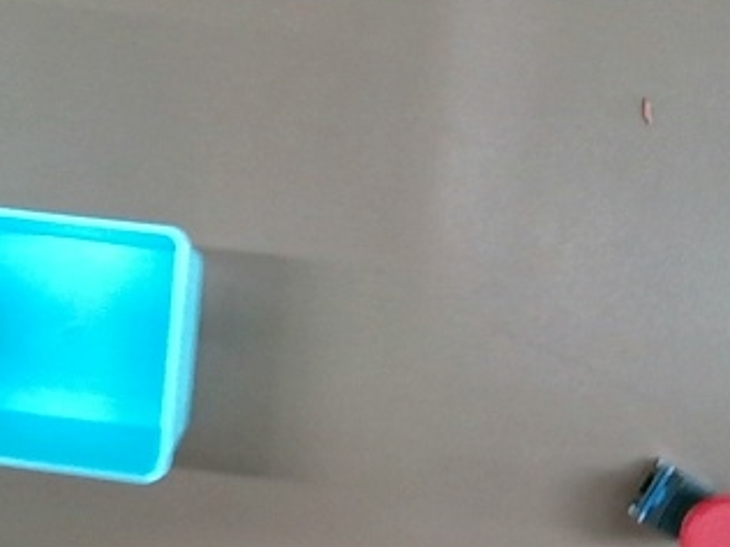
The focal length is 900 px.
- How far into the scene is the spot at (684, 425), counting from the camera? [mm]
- The camera is 438 mm from the spot at (684, 425).
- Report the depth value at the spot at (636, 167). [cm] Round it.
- The depth is 44 cm.
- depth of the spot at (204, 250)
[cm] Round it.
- I'd estimate 44 cm.
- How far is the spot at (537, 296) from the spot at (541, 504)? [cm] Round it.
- That's roughly 10 cm.
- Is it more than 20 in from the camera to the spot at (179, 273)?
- Nope
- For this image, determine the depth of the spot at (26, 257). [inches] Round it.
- That's 17 in.
